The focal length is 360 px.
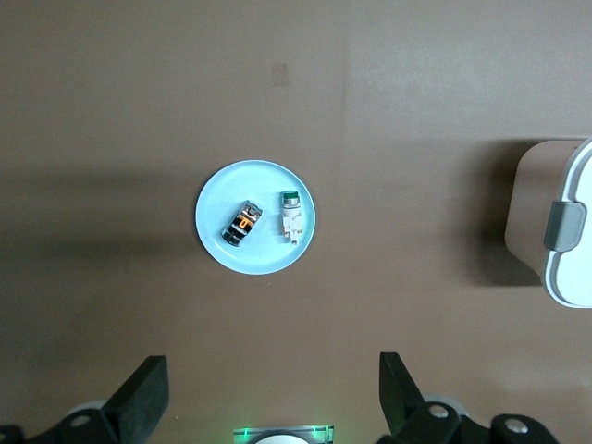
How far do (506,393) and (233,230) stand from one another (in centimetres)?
62.8

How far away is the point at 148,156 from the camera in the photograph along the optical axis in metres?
0.533

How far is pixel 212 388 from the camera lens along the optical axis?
2.167ft

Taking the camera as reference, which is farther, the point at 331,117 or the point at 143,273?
the point at 143,273

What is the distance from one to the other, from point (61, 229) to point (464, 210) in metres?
0.647

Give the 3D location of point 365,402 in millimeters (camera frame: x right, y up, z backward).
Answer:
(130, -343, -692)

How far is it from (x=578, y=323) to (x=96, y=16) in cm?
94.1

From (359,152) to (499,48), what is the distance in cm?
24.9

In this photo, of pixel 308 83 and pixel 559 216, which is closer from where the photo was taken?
pixel 559 216

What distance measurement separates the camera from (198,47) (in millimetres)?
494

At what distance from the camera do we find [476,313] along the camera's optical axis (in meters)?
0.648

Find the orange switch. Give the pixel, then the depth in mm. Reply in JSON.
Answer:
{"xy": [241, 224], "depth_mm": 537}

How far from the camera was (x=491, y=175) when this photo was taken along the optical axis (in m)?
0.574

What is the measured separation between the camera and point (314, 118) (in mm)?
532

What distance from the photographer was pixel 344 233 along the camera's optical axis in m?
0.588

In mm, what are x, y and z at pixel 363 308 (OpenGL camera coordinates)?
(113, -145, -631)

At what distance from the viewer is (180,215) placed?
1.843ft

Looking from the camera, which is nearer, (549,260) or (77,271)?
(549,260)
